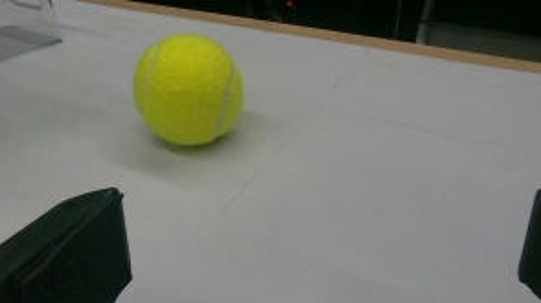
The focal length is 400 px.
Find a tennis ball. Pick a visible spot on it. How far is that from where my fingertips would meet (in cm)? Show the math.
Where the fingertips would meet: pixel (321, 214), depth ≈ 11.2 cm
Tennis ball: pixel (186, 76), depth ≈ 21.6 cm
Forward = object depth − fingertip depth = 21.6 − 11.2 = 10.4 cm
Right of the fingertips ≈ -6.5 cm
Down from the fingertips ≈ -6.9 cm
Straight-line distance = √(forward² + right² + down²) = √(10.4² + (-6.5)² + (-6.9)²) = 14.1 cm
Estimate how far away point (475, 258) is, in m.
0.188
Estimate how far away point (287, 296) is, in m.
0.169
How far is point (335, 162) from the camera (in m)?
0.248
